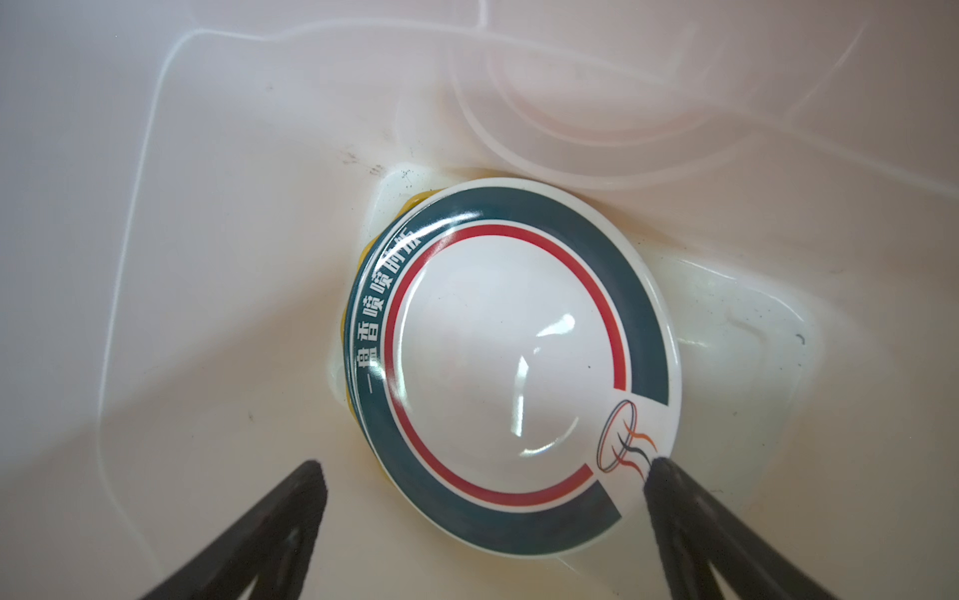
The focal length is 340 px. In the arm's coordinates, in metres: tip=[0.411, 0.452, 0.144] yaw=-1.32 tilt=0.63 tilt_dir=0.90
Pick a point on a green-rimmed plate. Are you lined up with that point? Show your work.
Green-rimmed plate: pixel (498, 364)
Where the gripper would land if it went straight down: (550, 391)
Error right in the image ≈ -0.029 m
Error up in the image ≈ 0.011 m
Image right, in the arm's axes = (cos(yaw), sin(yaw)) = (cos(-1.32), sin(-1.32)) = (0.248, -0.969)
Image up, in the arm's axes = (-sin(yaw), cos(yaw)) = (0.969, 0.248)
Move = error right × image right + error up × image up = -0.029 × (0.248, -0.969) + 0.011 × (0.969, 0.248) = (0.003, 0.031) m
New position = tip + move = (0.411, 0.452) + (0.003, 0.031) = (0.414, 0.483) m
Distance to move = √(0.003² + 0.031²) = 0.031 m
Lined up (within 0.02 m)? 0.031 ≥ 0.02, so no
